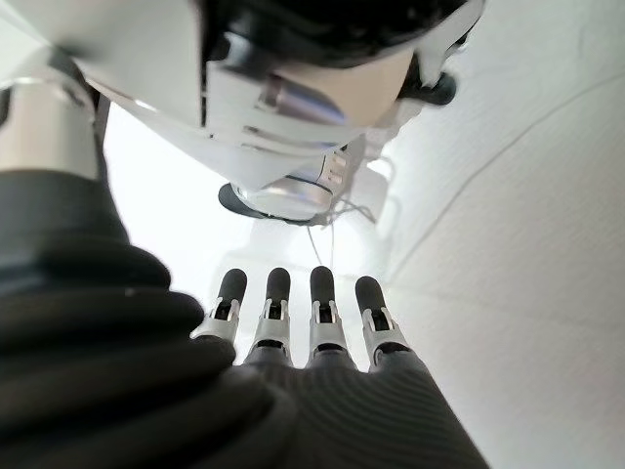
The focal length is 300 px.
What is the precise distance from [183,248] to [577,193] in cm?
73.6

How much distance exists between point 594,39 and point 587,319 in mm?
514

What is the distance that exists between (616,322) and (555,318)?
11.0 cm

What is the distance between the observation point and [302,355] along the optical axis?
585 millimetres

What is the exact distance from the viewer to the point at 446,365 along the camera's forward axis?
568 millimetres

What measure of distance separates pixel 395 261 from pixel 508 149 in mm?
291

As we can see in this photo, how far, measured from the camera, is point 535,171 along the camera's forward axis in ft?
1.88

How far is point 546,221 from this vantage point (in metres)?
0.57

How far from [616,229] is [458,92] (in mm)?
373

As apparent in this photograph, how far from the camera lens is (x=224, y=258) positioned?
0.59m

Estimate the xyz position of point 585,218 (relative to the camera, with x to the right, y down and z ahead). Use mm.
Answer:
(528, 1, 567)

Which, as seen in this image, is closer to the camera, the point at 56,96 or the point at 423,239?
the point at 56,96

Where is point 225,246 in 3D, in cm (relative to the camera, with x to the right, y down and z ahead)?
(-13.0, 5.7, 59.5)

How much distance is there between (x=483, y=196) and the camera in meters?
0.57

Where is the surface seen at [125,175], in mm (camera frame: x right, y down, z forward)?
(-326, -83, 610)

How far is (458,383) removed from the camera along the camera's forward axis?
1.857 ft

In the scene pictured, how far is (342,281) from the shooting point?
22.86 inches

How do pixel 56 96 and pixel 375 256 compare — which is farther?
pixel 375 256

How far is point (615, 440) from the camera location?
0.56 meters

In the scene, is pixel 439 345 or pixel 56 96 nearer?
pixel 56 96

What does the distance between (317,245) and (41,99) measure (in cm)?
53.9
